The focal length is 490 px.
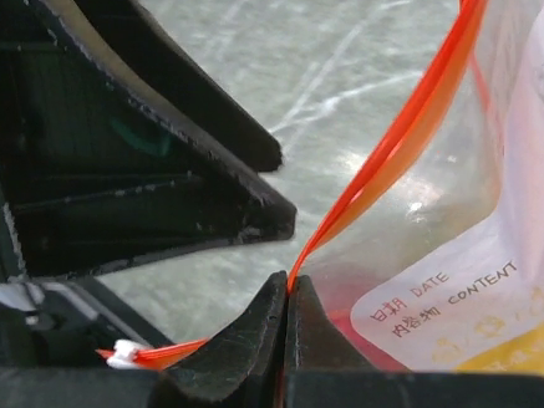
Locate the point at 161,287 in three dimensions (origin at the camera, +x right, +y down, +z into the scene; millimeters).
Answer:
(-110, 84, 491)

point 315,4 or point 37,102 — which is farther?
point 315,4

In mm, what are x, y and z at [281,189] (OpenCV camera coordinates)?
(9, -12, 439)

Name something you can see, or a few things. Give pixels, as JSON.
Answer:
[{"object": "strip", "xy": [397, 142]}]

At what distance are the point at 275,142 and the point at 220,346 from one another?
122 millimetres

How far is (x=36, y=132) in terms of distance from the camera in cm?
12.8

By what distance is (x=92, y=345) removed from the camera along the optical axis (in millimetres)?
495

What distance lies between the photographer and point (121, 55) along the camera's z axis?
176 millimetres

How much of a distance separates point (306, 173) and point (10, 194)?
0.319 meters

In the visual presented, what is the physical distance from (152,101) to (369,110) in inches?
12.06

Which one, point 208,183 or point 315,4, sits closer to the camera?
point 208,183

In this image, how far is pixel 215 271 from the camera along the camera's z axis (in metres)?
0.459

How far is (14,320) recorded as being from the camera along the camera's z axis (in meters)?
0.426

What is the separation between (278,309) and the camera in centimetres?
11.3

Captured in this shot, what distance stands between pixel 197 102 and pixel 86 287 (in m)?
0.422

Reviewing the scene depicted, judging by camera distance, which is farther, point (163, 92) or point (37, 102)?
point (163, 92)

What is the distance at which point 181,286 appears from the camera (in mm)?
478

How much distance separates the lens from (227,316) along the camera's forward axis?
44.2cm
